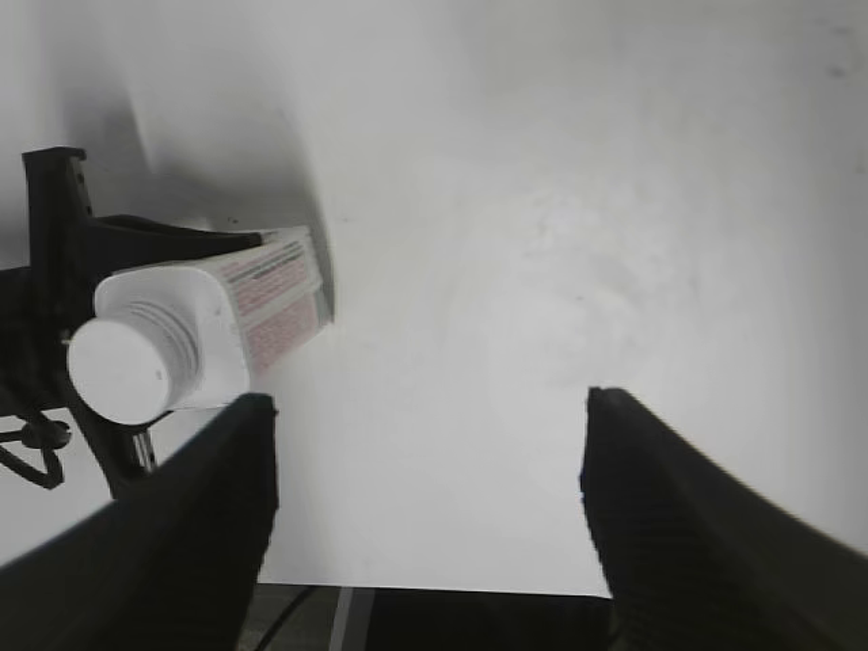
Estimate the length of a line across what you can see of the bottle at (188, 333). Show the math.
Real size: about 11.8 cm
Endpoints: (68, 365), (323, 298)
Apparent size = sqrt((323 - 68)^2 + (365 - 298)^2) = 264 px
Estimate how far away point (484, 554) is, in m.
0.37
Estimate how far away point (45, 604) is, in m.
0.06
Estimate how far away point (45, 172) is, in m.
0.29
